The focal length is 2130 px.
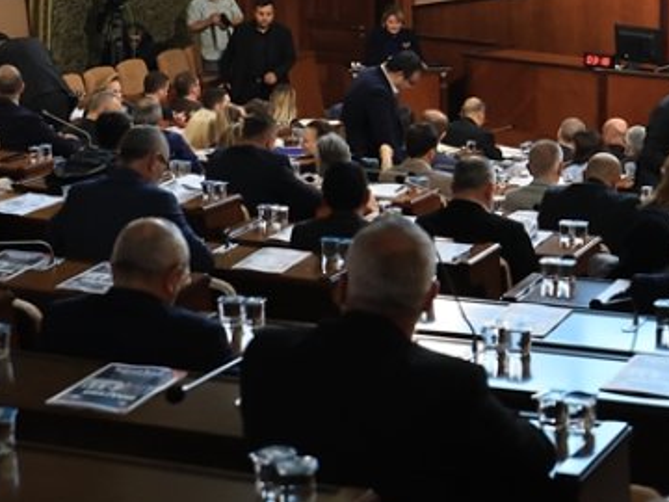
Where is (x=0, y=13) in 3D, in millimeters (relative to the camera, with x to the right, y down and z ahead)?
(-2330, -1667, 15163)

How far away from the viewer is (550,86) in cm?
1360

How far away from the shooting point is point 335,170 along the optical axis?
22.4 feet

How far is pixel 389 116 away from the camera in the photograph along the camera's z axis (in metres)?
11.0

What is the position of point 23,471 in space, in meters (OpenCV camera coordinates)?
(-0.50, 0.36, 3.54)

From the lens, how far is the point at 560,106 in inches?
536

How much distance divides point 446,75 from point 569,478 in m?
10.9

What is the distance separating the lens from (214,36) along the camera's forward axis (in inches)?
623

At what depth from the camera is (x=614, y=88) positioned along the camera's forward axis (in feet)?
43.1

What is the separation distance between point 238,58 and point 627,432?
1140cm

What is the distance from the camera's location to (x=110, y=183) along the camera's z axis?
659 cm

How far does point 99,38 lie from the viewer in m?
15.6

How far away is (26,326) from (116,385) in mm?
1221

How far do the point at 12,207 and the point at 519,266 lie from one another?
5.82 feet

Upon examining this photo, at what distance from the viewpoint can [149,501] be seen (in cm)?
336

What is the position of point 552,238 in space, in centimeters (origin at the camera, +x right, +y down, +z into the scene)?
(73, -4, 710)
